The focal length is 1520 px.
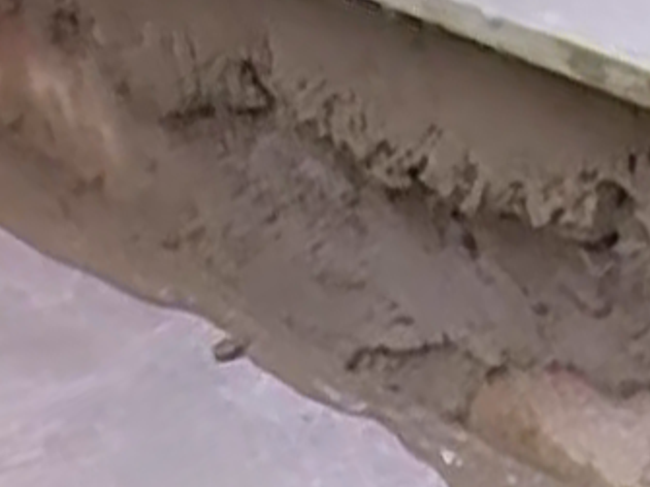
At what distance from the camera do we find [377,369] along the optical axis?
481mm

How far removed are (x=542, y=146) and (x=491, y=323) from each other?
80mm

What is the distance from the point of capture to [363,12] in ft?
1.328

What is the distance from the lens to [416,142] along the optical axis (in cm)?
41.1

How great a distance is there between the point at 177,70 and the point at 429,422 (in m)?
0.139

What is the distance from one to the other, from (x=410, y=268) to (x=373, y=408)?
5.3 centimetres

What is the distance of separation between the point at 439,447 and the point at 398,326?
0.124 feet

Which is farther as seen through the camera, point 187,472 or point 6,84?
point 6,84

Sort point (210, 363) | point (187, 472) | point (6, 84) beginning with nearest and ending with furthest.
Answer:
point (187, 472)
point (210, 363)
point (6, 84)

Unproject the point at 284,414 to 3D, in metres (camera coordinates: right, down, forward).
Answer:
(-0.013, 0.054, 0.489)

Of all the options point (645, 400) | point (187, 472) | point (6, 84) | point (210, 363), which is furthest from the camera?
point (6, 84)

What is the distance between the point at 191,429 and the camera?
482mm

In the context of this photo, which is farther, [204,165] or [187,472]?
[204,165]

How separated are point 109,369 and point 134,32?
0.114 meters

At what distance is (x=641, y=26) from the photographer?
35.2 cm

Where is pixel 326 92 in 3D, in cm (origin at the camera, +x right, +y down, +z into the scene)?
(0.1, -4.3, 43.6)

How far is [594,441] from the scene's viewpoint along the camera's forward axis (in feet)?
1.400

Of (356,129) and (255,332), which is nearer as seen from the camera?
(356,129)

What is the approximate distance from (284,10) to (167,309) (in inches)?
5.41

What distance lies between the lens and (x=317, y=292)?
1.627ft

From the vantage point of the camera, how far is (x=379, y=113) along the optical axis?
0.419m

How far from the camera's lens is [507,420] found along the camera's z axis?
453mm

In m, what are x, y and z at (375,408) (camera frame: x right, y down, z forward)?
(0.016, 0.052, 0.485)
